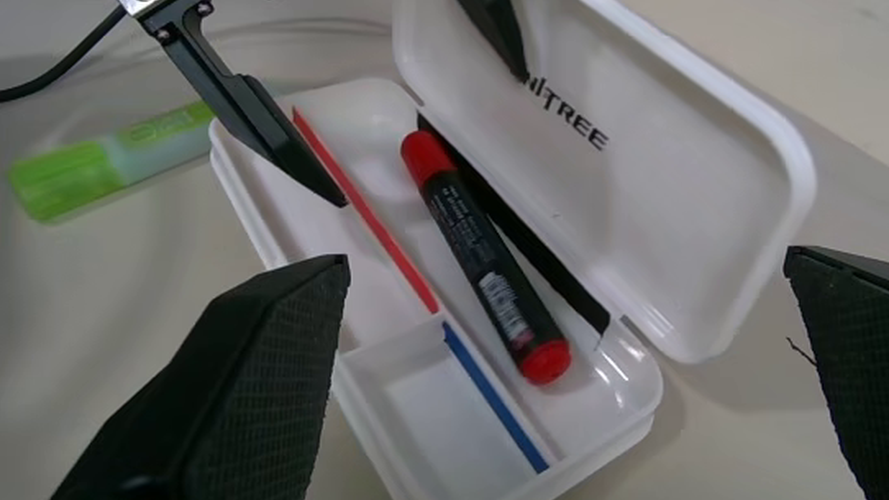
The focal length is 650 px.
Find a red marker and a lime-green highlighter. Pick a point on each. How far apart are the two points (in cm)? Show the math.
Red marker: pixel (535, 343), depth: about 20.0 cm
Lime-green highlighter: pixel (54, 182), depth: about 23.8 cm
Offset across the image: about 18.4 cm
Depth offset = 23.8 - 20.0 = 3.8 cm
Distance = sqrt(offset across the image^2 + depth offset^2) = sqrt(18.4^2 + 3.8^2) = 18.8 cm
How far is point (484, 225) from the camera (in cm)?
23.3
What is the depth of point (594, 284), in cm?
21.8
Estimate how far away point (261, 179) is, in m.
0.256
